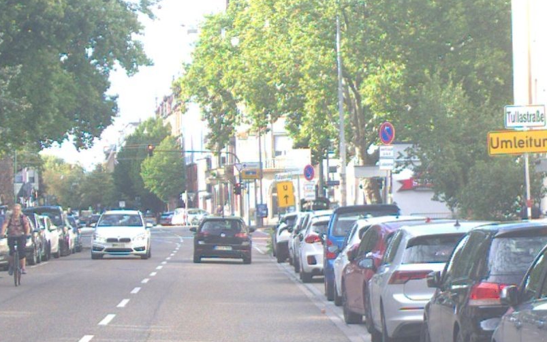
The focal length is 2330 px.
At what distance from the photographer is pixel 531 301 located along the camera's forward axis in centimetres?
1580

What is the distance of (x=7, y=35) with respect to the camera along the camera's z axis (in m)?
76.8

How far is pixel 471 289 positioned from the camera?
822 inches

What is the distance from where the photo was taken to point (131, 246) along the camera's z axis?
73.6m
